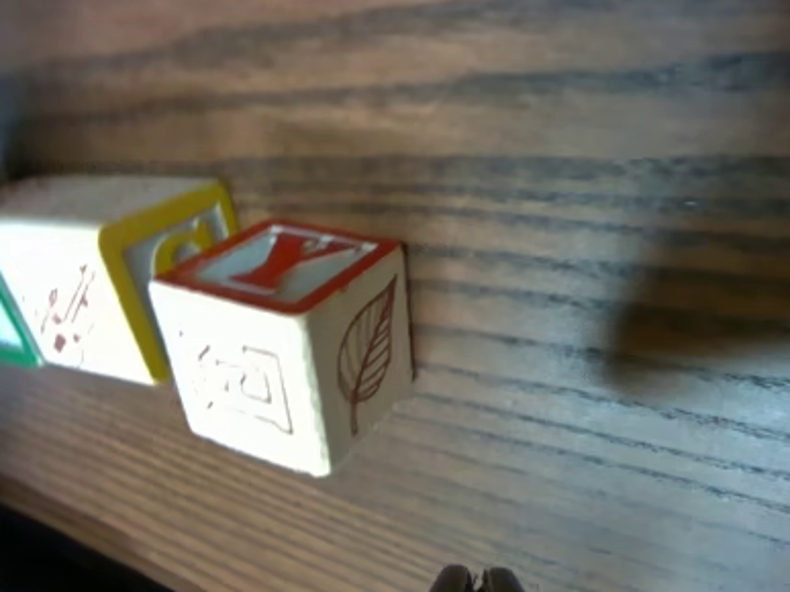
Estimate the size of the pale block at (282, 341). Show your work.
True size ≈ 4.4 cm
Endpoints: (273, 222), (292, 469)
Size in pixels = sqrt((292 - 273)^2 + (469 - 222)^2) = 248 px
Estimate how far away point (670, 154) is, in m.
0.09
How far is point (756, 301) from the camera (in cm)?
9.3
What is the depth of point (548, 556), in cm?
13.9
